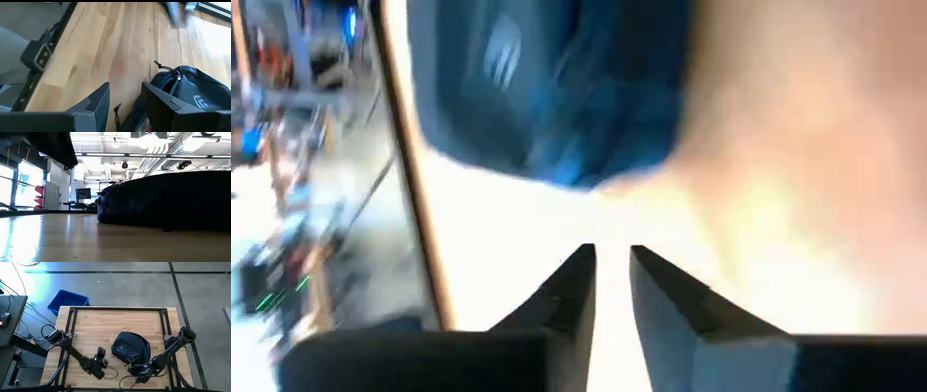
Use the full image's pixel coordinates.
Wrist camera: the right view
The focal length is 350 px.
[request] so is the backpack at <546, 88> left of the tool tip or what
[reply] Yep.
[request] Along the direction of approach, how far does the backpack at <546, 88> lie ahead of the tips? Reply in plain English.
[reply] The approach depth from the fingertips to the backpack at <546, 88> is about 0.087m.
